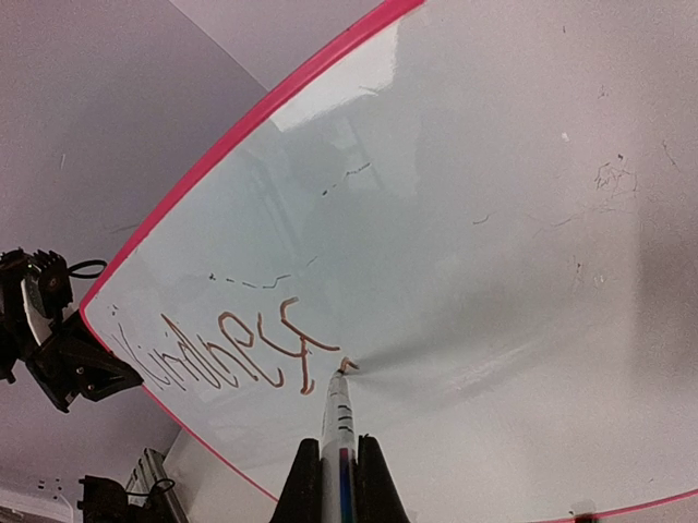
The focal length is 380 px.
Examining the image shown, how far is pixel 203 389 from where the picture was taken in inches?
9.01

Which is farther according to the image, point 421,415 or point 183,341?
point 183,341

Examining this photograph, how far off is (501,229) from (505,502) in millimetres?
192

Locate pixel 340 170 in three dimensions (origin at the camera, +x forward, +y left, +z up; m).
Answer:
(0.110, 0.000, 0.028)

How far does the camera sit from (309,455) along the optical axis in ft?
0.267

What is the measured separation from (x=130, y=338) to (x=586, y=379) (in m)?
0.269

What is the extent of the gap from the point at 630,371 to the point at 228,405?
0.734 ft

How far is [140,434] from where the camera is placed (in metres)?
0.614

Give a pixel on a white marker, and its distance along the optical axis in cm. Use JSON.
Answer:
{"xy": [336, 435], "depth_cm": 10.3}

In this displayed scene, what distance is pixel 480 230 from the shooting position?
0.344 ft

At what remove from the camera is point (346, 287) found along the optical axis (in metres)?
0.135

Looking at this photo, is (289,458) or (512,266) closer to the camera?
(512,266)

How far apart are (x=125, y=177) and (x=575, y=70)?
69.5cm

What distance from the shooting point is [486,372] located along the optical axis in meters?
0.134

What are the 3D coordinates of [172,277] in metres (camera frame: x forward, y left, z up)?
(0.171, 0.081, -0.007)

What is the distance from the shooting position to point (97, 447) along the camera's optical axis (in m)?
0.560

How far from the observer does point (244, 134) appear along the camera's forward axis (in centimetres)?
11.3
